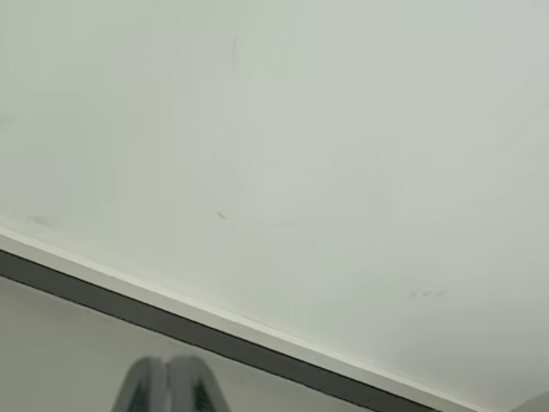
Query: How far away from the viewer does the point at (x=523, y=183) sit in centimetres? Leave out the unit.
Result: 79
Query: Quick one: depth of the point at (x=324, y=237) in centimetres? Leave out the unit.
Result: 80
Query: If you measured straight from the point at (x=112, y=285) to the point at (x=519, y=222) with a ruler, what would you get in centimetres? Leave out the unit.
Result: 49
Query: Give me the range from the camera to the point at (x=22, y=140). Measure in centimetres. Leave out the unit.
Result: 69
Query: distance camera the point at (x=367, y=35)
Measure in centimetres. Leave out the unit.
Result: 69
